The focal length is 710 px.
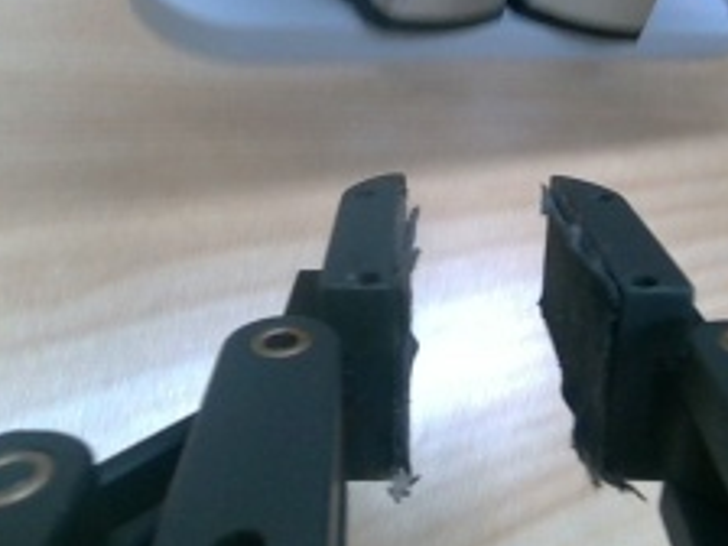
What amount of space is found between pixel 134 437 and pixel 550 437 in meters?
0.088

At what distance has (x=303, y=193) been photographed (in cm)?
17.1

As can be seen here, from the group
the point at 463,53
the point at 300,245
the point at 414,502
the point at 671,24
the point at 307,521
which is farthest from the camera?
the point at 671,24

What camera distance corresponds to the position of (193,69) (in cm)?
17.9

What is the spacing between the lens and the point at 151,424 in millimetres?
135

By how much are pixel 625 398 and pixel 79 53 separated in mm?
148

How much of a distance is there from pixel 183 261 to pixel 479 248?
7.3 centimetres

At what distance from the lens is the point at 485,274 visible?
0.176m

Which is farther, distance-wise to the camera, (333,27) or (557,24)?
(557,24)

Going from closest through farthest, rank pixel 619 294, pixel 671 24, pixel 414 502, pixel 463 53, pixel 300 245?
pixel 619 294, pixel 414 502, pixel 300 245, pixel 463 53, pixel 671 24

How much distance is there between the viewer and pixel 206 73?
180 millimetres

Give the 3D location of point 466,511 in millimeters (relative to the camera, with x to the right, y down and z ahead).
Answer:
(21, 49, 144)

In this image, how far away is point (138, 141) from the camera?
0.164 meters

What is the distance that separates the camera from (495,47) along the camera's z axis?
0.216 meters

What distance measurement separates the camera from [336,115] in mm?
187

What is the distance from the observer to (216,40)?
17.9 centimetres

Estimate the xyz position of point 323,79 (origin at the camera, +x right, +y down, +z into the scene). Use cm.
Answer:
(-1.1, -5.3, 19.1)

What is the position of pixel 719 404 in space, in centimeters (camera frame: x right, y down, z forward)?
(3.3, 1.2, 6.4)

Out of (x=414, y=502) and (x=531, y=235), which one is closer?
(x=414, y=502)

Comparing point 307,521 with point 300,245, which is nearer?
point 307,521

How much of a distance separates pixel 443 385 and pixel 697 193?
12.2cm

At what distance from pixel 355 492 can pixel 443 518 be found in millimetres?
19

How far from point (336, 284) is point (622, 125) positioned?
175 millimetres
